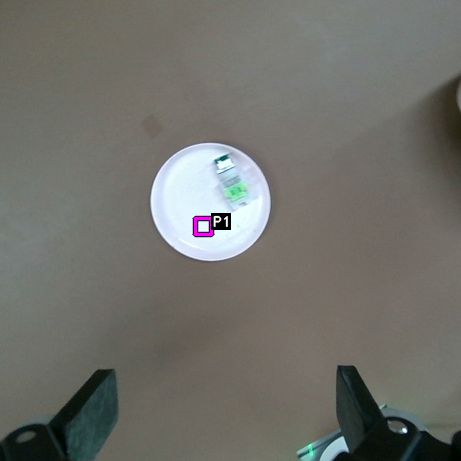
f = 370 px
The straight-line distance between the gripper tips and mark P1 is 450 mm.
